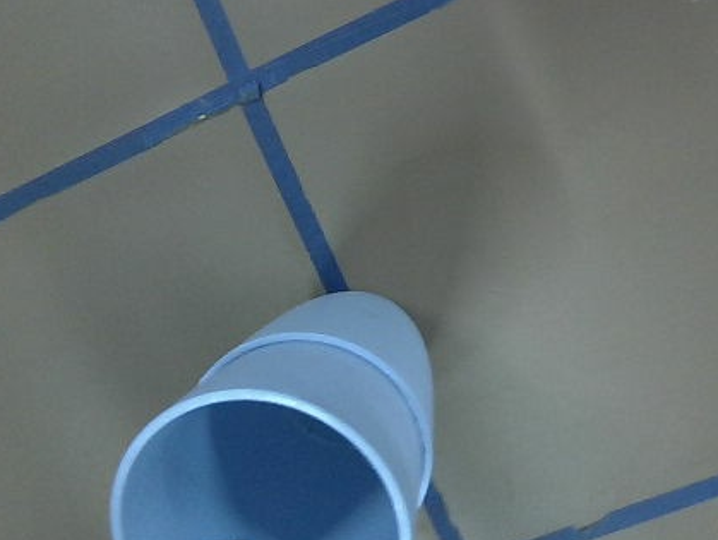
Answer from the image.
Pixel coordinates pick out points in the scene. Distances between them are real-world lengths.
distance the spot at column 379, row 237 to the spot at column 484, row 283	4.9 cm
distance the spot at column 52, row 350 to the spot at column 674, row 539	29.4 cm
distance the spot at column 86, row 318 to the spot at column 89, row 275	2.0 cm
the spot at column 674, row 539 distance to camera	34.6 cm
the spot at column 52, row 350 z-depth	37.7 cm
